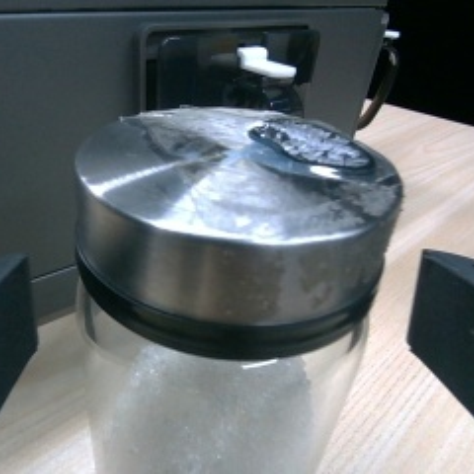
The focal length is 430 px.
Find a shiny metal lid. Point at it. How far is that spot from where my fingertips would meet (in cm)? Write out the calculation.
Where the fingertips would meet: pixel (226, 261), depth ≈ 11.2 cm
Shiny metal lid: pixel (237, 202), depth ≈ 5.4 cm
Forward = object depth - fingertip depth = 5.4 - 11.2 = -5.8 cm
Right of the fingertips ≈ -0.4 cm
Down from the fingertips ≈ -1.1 cm
Distance = sqrt(forward^2 + right^2 + down^2) = sqrt((-5.8)^2 + (-0.4)^2 + (-1.1)^2) = 5.9 cm
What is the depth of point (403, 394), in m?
0.162
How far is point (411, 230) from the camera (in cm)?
27.0
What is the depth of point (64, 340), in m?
0.175
